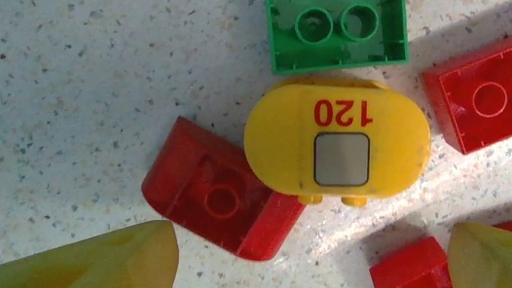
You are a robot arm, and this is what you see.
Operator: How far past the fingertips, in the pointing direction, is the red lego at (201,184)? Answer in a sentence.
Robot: Along the tool axis, the red lego at (201,184) sits beyond the tool tip by 1.7 inches.
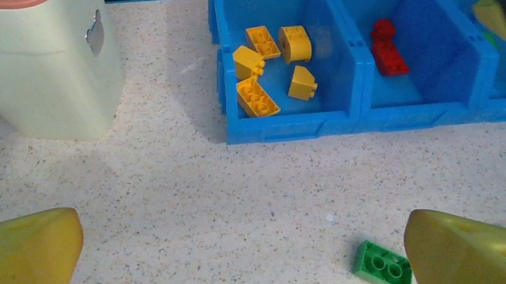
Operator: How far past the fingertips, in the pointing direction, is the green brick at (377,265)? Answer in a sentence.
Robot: Along the tool axis, the green brick at (377,265) sits beyond the tool tip by 5.8 inches.
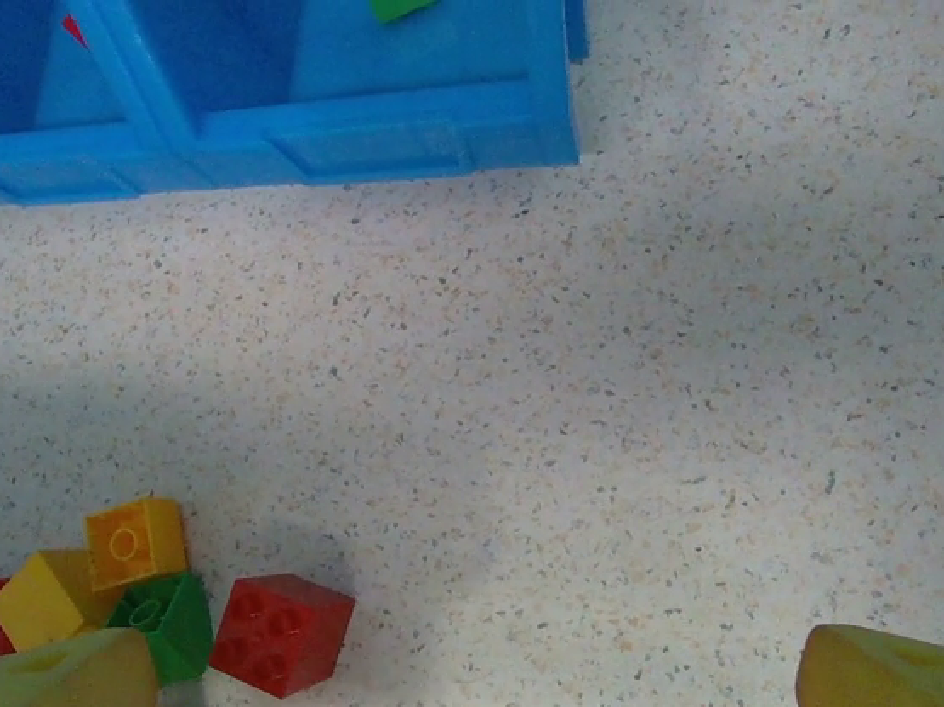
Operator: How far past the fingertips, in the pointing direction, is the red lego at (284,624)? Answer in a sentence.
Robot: Along the tool axis, the red lego at (284,624) sits beyond the tool tip by 4.1 inches.
